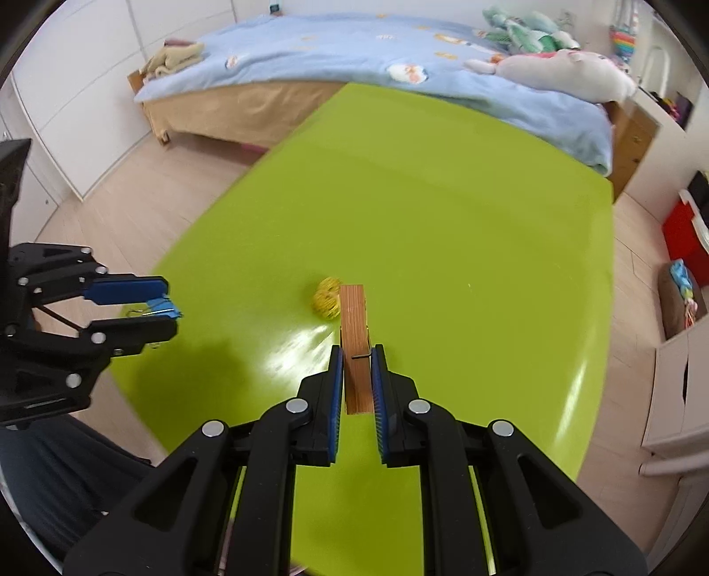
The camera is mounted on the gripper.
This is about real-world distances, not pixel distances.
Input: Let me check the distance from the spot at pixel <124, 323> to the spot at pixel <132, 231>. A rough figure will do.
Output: 1121 millimeters
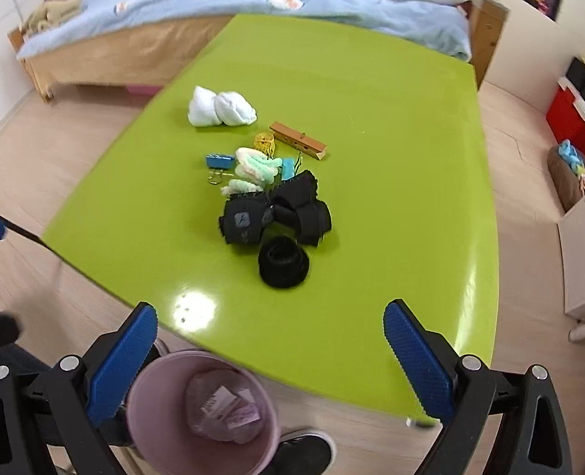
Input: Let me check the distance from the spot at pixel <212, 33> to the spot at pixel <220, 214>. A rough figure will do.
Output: 584 millimeters
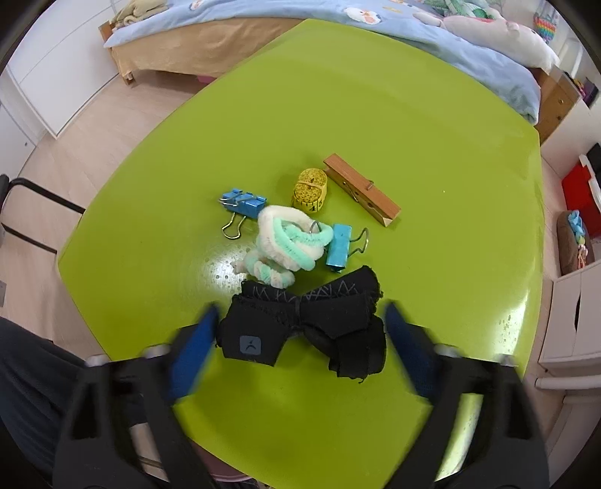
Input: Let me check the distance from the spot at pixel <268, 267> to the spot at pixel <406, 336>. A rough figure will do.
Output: 71 millimeters
